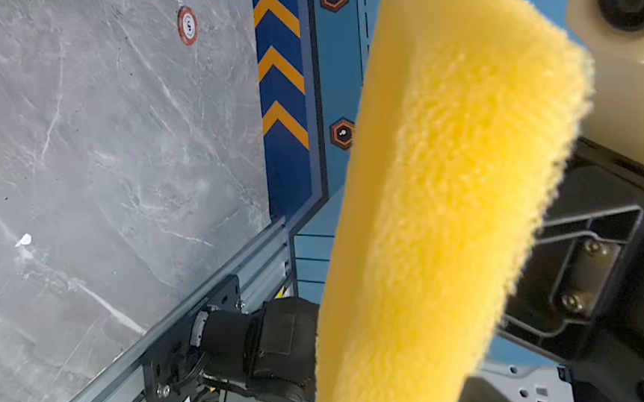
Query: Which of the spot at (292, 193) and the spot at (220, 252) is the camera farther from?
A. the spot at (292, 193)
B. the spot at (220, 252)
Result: A
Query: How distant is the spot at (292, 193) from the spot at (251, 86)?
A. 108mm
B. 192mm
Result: B
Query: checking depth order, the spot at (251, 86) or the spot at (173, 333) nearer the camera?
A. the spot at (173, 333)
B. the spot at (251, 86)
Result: A
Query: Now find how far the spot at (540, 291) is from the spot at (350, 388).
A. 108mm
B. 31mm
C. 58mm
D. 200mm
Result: A
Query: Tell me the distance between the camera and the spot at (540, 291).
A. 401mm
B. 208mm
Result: B
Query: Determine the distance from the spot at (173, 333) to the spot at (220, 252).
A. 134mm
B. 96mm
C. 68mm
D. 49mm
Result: A
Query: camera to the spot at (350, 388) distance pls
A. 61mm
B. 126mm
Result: B
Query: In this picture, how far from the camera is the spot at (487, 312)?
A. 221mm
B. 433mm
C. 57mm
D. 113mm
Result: D
